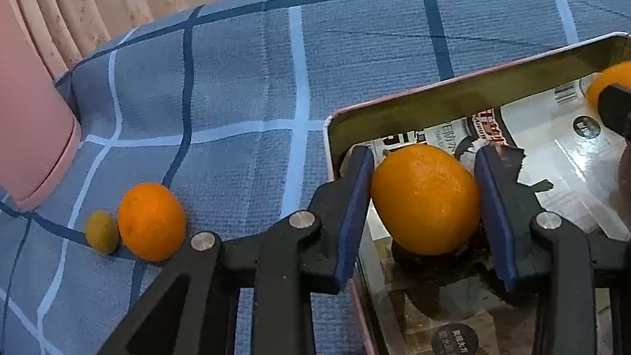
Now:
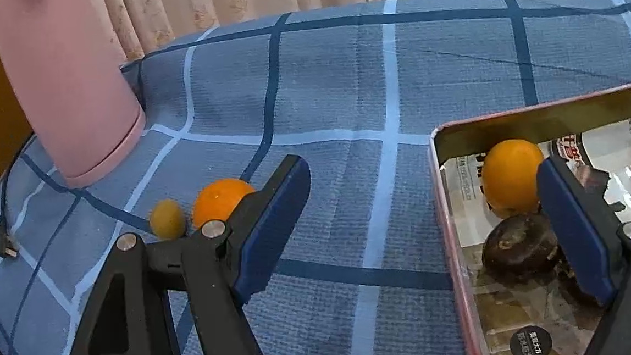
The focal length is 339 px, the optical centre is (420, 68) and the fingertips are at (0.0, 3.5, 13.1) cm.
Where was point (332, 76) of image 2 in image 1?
[242, 66]
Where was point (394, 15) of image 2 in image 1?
out of view
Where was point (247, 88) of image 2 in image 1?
[165, 88]
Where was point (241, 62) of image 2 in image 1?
[158, 61]
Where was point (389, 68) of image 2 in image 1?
[297, 53]
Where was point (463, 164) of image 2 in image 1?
[369, 149]
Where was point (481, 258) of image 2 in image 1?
[392, 252]
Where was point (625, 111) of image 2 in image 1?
[550, 80]
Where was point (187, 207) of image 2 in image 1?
[117, 217]
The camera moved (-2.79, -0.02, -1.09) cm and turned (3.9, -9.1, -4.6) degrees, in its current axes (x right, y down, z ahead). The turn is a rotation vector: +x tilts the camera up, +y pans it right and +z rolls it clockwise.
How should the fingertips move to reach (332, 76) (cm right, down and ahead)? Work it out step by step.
Same point in image 1: (242, 66)
Lens distortion: too large to triangulate
Depth ≈ 26.9 cm
Right of the camera ≈ -7.2 cm
Down from the camera ≈ 0.7 cm
From the fingertips = (right, down, depth) − fingertips = (-7.2, 0.7, 26.9) − (0.0, 3.5, 13.1) = (-7.2, -2.8, 13.8) cm
Between the fingers? no
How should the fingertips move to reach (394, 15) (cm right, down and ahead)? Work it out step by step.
Same point in image 1: out of view, so can't triangulate
Depth ≈ 28.1 cm
Right of the camera = (x − centre x) × depth / focal length = (394 − 420) × 28.1 / 339 = -2.2 cm
Down from the camera = (y − centre y) × depth / focal length = (15 − 68) × 28.1 / 339 = -4.4 cm
From the fingertips = (right, down, depth) − fingertips = (-2.2, -4.4, 28.1) − (0.0, 3.5, 13.1) = (-2.2, -7.9, 15.0) cm
Between the fingers? no
